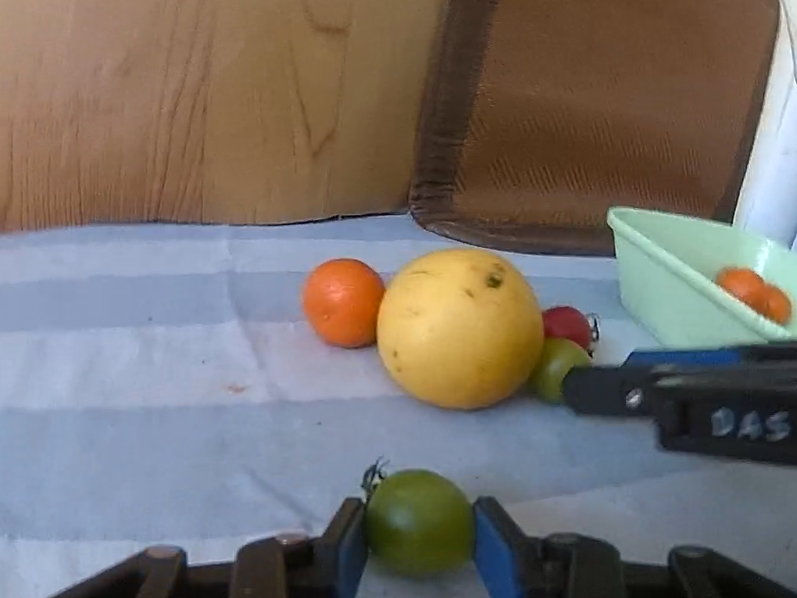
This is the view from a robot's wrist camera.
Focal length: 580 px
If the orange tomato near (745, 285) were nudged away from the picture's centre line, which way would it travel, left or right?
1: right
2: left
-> 1
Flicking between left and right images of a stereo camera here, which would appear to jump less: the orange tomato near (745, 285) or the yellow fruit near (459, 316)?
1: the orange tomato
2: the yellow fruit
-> 1
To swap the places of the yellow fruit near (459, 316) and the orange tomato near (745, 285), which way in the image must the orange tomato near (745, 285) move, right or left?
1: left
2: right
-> 1
